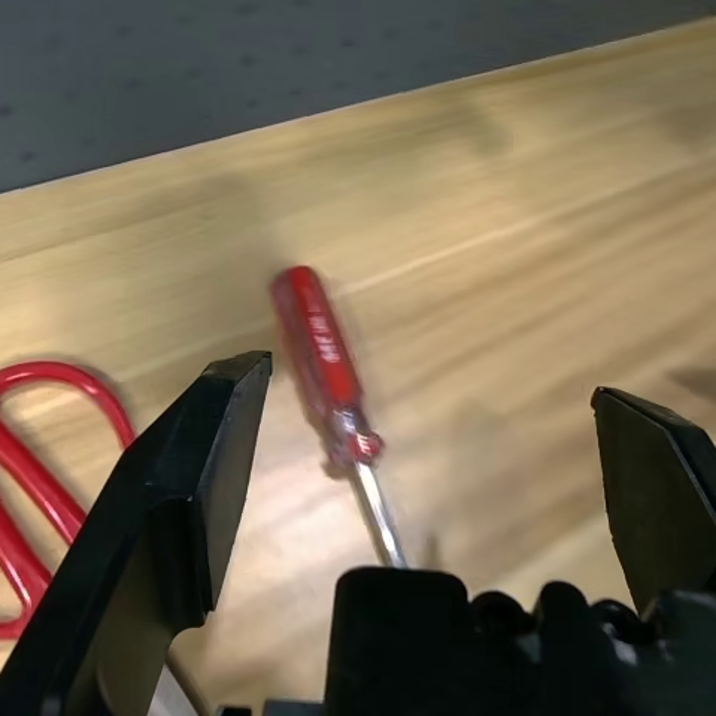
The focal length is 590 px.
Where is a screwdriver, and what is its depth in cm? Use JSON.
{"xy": [321, 360], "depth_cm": 23.3}
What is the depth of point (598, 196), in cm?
29.8
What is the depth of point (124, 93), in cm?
22.3
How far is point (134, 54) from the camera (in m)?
0.213
